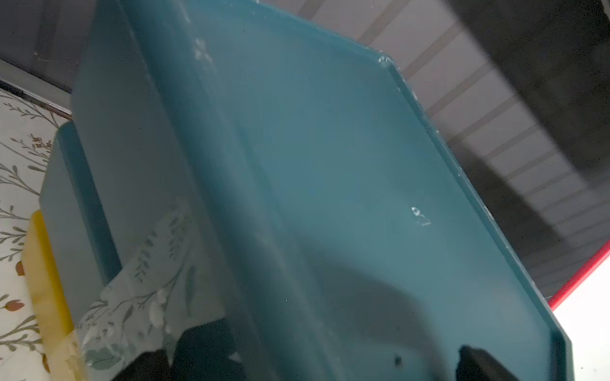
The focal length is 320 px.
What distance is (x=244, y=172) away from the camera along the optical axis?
8.1 centimetres

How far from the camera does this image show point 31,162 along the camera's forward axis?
26.1 centimetres

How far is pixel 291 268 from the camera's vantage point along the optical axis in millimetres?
74

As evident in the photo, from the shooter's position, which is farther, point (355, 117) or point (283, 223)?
point (355, 117)

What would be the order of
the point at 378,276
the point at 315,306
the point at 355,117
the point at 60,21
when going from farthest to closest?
the point at 60,21
the point at 355,117
the point at 378,276
the point at 315,306

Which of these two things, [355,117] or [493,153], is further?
[493,153]

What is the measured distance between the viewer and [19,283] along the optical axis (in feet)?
0.722

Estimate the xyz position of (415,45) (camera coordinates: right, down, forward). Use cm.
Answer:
(10.4, -12.7, 29.8)

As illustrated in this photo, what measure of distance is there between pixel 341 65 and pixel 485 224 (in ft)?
0.388

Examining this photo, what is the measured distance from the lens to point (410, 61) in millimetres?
309

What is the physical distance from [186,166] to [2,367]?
0.219 meters

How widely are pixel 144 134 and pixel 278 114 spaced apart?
4.1cm

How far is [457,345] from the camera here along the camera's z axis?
0.366ft

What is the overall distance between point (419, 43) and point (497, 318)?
0.240 metres

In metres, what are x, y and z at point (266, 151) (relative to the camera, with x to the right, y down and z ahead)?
(-0.011, -0.010, 0.093)

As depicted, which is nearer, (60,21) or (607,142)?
(60,21)

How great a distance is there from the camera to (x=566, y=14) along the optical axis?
27.8 centimetres

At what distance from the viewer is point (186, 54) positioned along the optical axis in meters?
0.088

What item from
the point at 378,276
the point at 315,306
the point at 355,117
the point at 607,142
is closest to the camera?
the point at 315,306

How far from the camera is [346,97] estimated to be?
0.147 metres

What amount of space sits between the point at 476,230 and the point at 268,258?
144 mm

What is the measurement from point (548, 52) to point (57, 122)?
463mm

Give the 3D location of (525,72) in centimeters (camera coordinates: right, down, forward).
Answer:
(22.2, -11.2, 31.8)
